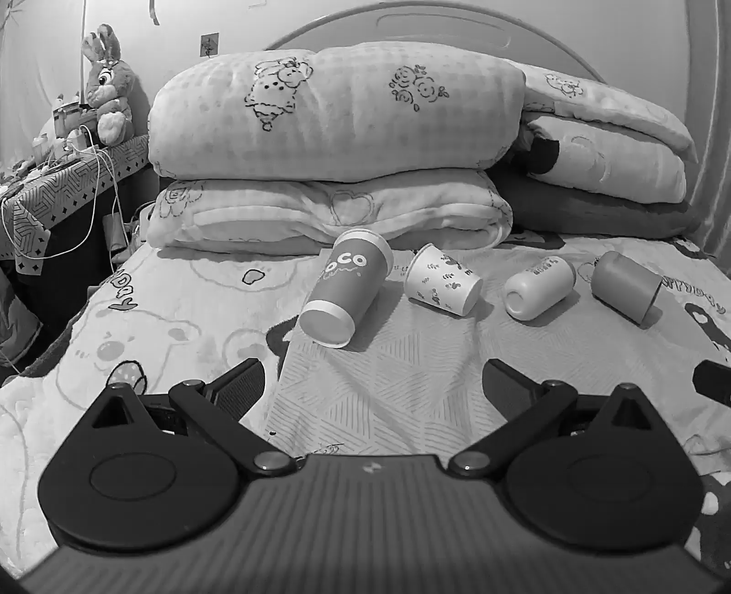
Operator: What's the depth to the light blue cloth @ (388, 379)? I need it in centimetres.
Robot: 33.9 cm
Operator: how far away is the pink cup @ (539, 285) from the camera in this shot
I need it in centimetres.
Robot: 38.5 cm
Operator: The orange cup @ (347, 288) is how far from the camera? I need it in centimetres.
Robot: 37.5 cm
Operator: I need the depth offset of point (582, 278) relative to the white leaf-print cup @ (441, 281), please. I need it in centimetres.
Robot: 9.3 cm
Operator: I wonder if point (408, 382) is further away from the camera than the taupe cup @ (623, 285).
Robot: no
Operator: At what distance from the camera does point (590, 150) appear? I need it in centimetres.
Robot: 55.9 cm
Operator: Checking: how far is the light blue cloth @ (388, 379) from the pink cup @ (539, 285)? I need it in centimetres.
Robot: 21.8 cm
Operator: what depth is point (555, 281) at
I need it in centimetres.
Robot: 39.6 cm
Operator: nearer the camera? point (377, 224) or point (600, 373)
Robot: point (600, 373)
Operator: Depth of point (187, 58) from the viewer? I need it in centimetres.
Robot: 92.1 cm
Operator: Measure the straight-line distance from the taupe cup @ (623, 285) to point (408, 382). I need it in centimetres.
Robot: 34.1 cm
